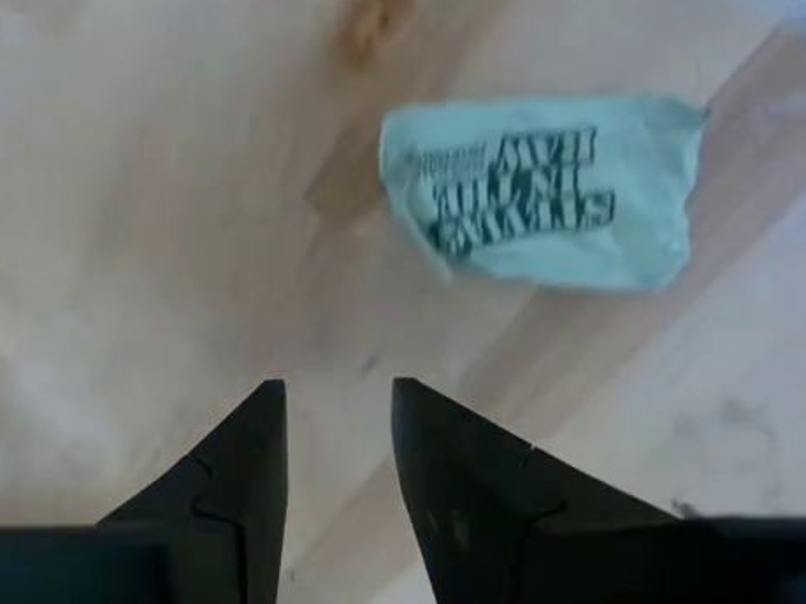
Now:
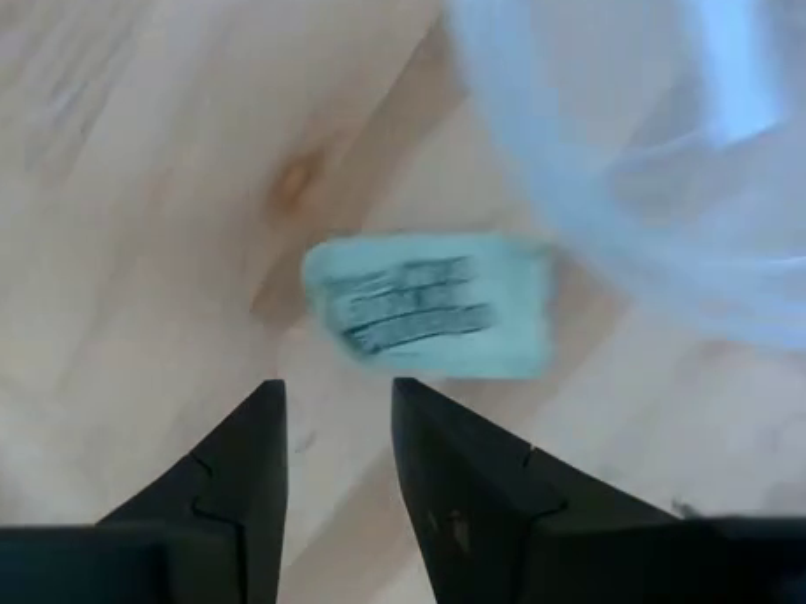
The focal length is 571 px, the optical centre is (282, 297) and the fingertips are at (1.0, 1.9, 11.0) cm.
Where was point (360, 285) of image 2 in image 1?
[449, 164]
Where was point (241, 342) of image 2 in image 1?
[290, 239]
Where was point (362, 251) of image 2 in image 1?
[455, 119]
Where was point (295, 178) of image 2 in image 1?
[370, 20]
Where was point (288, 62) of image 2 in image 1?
out of view
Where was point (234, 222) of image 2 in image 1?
[287, 83]
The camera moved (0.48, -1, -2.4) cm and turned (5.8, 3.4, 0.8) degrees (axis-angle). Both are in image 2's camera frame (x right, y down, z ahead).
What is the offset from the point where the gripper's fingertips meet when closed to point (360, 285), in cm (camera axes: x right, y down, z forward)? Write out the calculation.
In image 1: (449, 164)
Lens distortion: small
With the camera's turn undone = (449, 164) rotated by (-5.8, -3.4, -0.8) degrees = (409, 223)
Shift in y = 223 - 285 = -62 px
Pixels from centre = 223 - 297 = -74 px
Depth = (focal length * move down - pixels from centre * move ahead) / shift = (571 * (-1) - (-74) * (-2.4)) / (-62) = (-571 - 177.6) / (-62) = -748.6 / (-62) = 12.1 cm
Right of the camera = (x - centre x) * depth / focal length = (360 - 282) * 12.1 / 571 = 1.7 cm
Down from the camera = (y - centre y) * depth / focal length = (285 - 297) * 12.1 / 571 = -0.3 cm
From the fingertips = (right, down, depth) - fingertips = (1.7, -0.3, 12.1) - (1.0, 1.9, 11.0) = (0.7, -2.2, 1.1) cm
Is that point where the fingertips would close? no
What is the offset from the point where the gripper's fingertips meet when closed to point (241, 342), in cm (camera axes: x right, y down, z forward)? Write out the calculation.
In image 1: (290, 239)
Lens distortion: small
With the camera's turn undone = (290, 239) rotated by (-5.8, -3.4, -0.8) degrees = (256, 297)
Shift in y = 297 - 342 = -45 px
Pixels from centre = 297 - 297 = 0 px
Depth = (focal length * move down - pixels from centre * move ahead) / shift = (571 * (-1) - 0 * (-2.4)) / (-45) = (-571 - 0) / (-45) = -571 / (-45) = 12.7 cm
Right of the camera = (x - centre x) * depth / focal length = (241 - 282) * 12.7 / 571 = -0.9 cm
Down from the camera = (y - centre y) * depth / focal length = (342 - 297) * 12.7 / 571 = 1.0 cm
From the fingertips = (right, down, depth) - fingertips = (-0.9, 1.0, 12.7) - (1.0, 1.9, 11.0) = (-1.9, -0.9, 1.7) cm
Is that point where the fingertips would close? no
